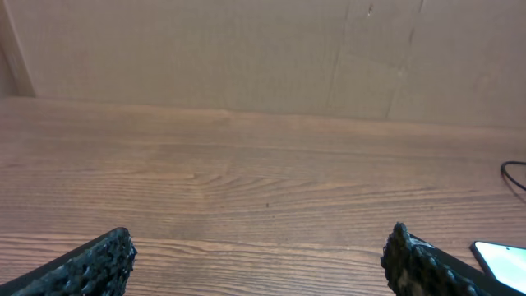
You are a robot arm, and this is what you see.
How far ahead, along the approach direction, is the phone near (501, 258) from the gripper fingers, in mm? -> 141mm.
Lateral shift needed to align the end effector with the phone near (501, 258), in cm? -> Right by 26.6cm.
